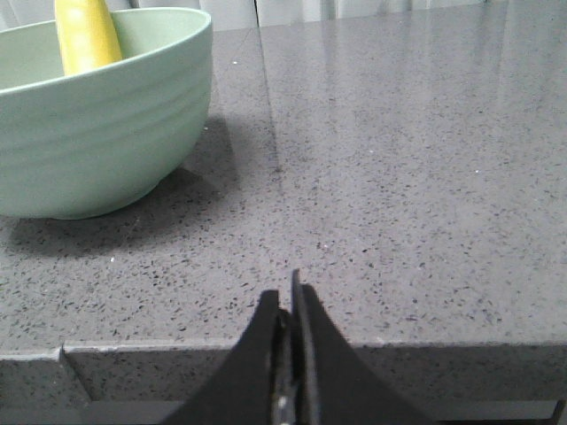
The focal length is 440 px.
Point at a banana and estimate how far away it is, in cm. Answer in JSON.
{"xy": [85, 37], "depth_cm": 30.9}
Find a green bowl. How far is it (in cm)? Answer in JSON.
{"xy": [98, 124], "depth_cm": 20.7}
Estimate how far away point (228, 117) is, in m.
0.404
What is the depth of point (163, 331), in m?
0.194
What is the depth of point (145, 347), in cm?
18.8
